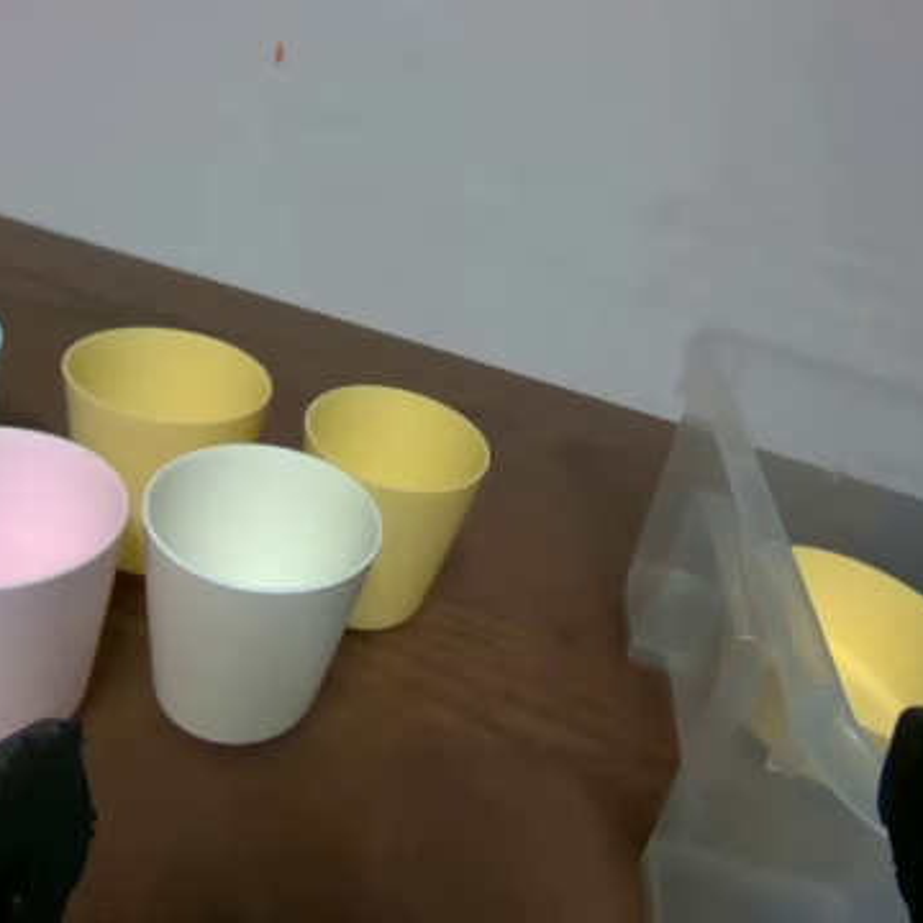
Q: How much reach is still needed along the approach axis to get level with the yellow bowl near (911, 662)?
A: Approximately 0.219 m.
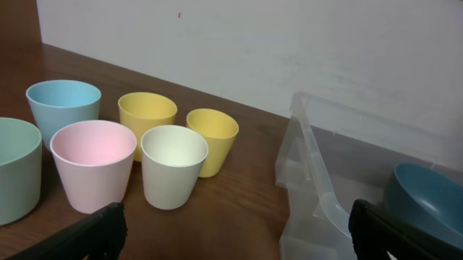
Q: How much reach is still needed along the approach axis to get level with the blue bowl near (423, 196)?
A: Approximately 0.218 m.
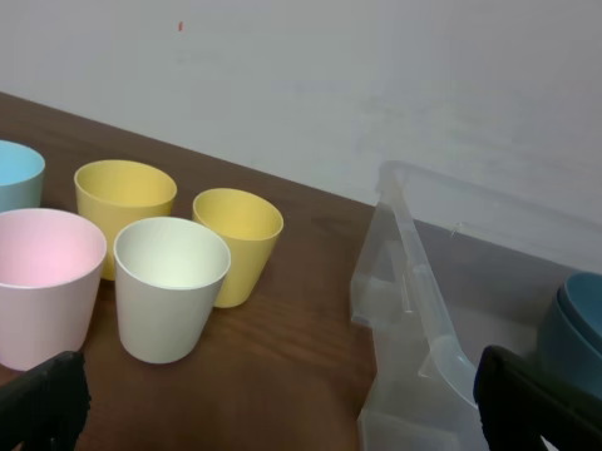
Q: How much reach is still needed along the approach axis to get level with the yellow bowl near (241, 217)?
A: Approximately 0.262 m.
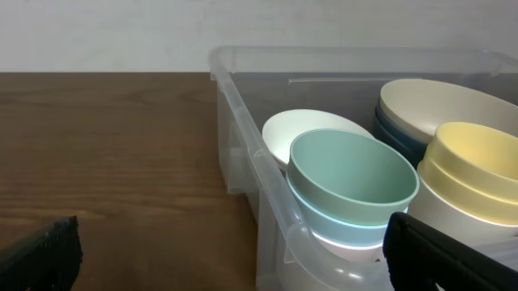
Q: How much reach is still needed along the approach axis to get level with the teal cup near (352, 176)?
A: Approximately 0.118 m.
